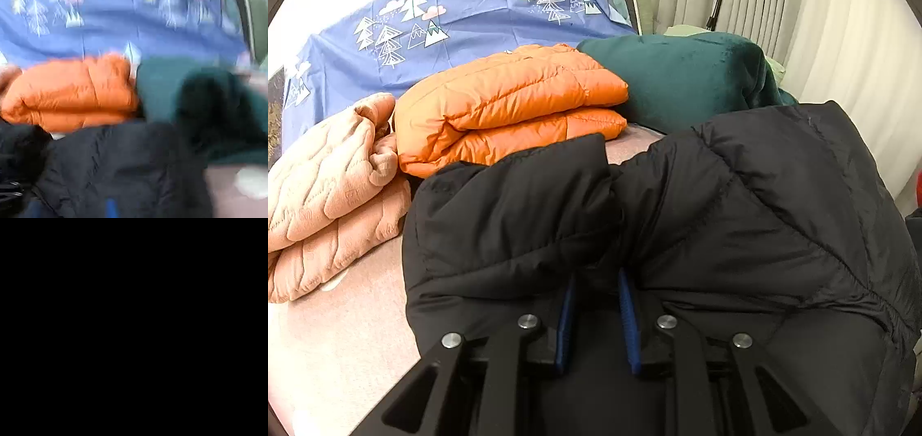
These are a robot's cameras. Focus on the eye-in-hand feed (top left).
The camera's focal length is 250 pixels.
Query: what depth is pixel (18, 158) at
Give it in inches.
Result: Roughly 9.8 inches.
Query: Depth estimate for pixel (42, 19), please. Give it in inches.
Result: Roughly 40.2 inches.
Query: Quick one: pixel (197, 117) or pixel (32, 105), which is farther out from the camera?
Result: Pixel (32, 105).
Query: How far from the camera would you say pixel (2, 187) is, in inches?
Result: Roughly 7.6 inches.
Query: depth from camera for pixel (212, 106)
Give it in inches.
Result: Roughly 12.9 inches.
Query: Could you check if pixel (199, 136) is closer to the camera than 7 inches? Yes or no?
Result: No.
